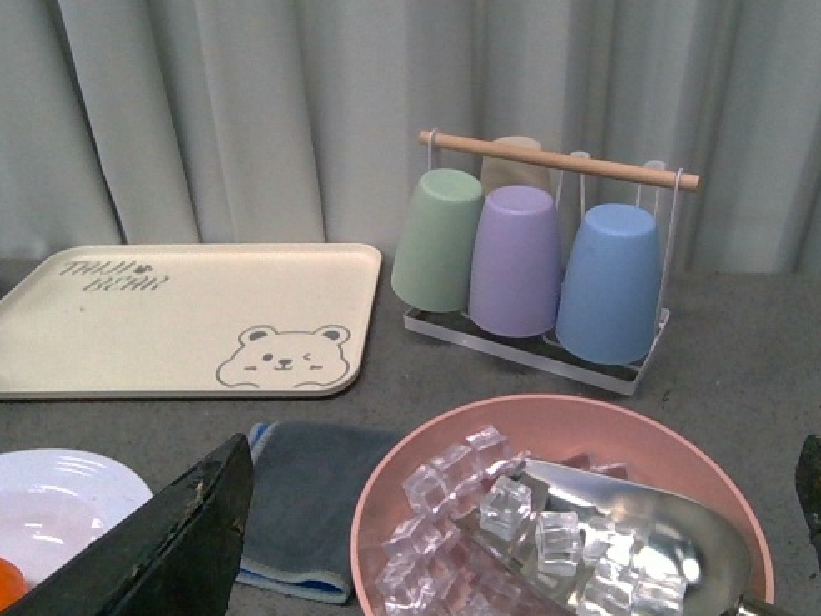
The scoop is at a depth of 31.3 cm.
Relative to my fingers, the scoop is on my right.
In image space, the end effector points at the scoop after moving down.
